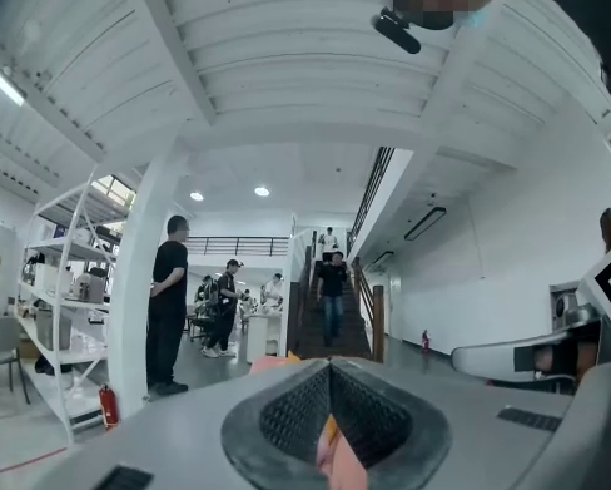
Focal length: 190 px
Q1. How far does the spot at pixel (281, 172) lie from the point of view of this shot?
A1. Looks like 6.188m.

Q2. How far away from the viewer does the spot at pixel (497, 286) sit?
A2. Roughly 1.596m.

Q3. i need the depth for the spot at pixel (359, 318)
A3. 3.709m.

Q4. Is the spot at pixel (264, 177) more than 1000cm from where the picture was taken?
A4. no

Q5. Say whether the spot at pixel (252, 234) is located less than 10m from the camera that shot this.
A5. yes

